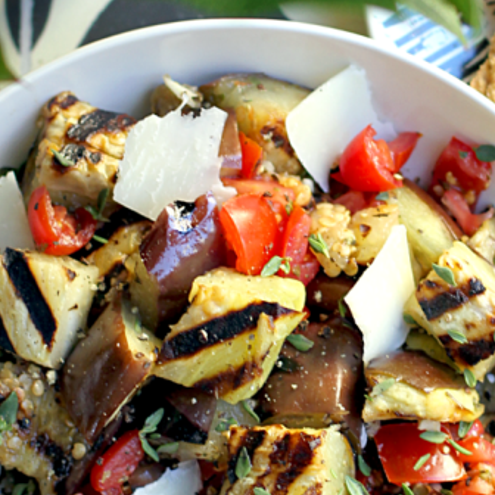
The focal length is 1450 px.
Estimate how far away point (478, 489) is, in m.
0.388
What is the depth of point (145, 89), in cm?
40.3
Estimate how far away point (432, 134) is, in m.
0.419
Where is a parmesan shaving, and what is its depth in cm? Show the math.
Location: (170, 159)
Edge pixels: (123, 204), (223, 112)
Span in the image = sqrt((223 - 123)^2 + (204 - 112)^2) = 136 px
Physical span: about 3.5 cm
Depth = focal length * physical span / span in the image = 1450 * 3.5 / 136 = 37.3 cm
